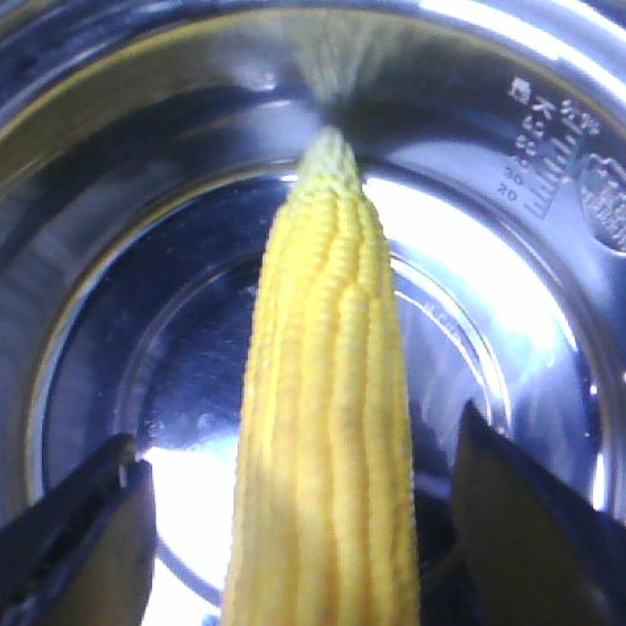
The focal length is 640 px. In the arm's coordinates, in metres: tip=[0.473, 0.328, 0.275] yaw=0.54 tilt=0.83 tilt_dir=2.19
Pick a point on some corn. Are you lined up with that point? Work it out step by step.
Corn: pixel (324, 532)
Spot straight below the gripper: (313, 500)
Gap right in the picture ≈ 0.002 m
Gap up in the picture ≈ -0.006 m
Picture right, in the arm's axes = (cos(yaw), sin(yaw)) = (cos(0.54), sin(0.54)) = (0.858, 0.514)
Picture up, in the arm's axes = (-sin(yaw), cos(yaw)) = (-0.514, 0.858)
Move = gap right × picture right + gap up × picture up = 0.002 × (0.858, 0.514) + (-0.006) × (-0.514, 0.858) = (0.005, -0.004) m
Goal = tip + move = (0.473, 0.328) + (0.005, -0.004) = (0.478, 0.324) m
Distance to move = √(0.005² + (-0.004)²) = 0.006 m
Lined up (within 0.02 m)? 0.006 < 0.02, so yes
